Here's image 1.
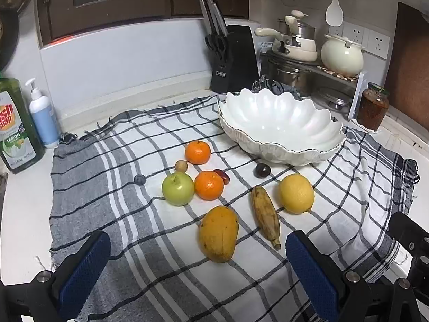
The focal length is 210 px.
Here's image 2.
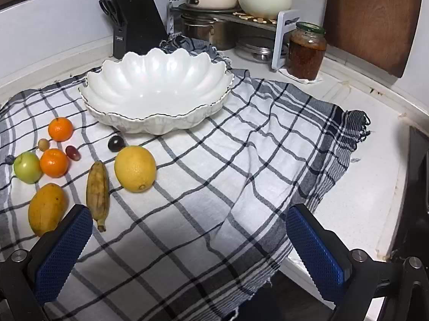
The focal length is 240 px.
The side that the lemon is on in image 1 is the right.
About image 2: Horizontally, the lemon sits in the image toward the left.
